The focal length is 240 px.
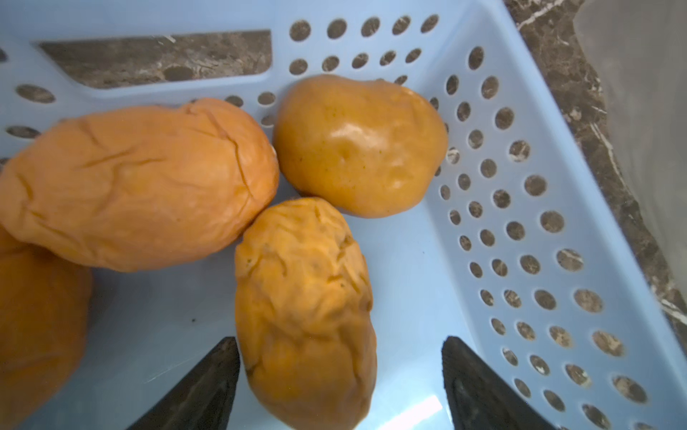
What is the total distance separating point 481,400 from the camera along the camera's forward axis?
71mm

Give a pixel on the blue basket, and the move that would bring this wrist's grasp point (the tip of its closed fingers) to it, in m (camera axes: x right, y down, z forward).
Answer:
(521, 223), offset (0.076, -0.047, 0.007)

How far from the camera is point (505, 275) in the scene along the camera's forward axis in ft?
0.38

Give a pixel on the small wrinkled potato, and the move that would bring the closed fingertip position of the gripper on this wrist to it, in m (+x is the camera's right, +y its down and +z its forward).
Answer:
(304, 298), offset (-0.012, -0.024, -0.014)

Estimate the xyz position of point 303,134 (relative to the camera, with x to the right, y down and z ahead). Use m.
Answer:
(-0.015, -0.030, 0.098)

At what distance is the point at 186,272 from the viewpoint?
0.393ft

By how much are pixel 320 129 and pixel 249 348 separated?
8.1cm

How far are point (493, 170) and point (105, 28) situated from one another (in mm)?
146

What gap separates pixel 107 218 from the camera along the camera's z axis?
2.90 inches

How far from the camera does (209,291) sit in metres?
0.12

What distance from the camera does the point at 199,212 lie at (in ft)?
0.27

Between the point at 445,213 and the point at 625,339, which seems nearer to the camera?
the point at 625,339

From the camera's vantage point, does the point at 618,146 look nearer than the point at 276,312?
No

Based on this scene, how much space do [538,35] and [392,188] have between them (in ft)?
0.89

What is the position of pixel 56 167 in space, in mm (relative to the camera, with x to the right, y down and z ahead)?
(-82, -13, 69)

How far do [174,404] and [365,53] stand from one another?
13.2 centimetres

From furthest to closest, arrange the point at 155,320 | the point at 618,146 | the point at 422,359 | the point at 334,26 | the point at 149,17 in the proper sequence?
1. the point at 618,146
2. the point at 422,359
3. the point at 155,320
4. the point at 334,26
5. the point at 149,17

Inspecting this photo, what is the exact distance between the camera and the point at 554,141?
8.8 centimetres

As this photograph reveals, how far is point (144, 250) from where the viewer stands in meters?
0.08
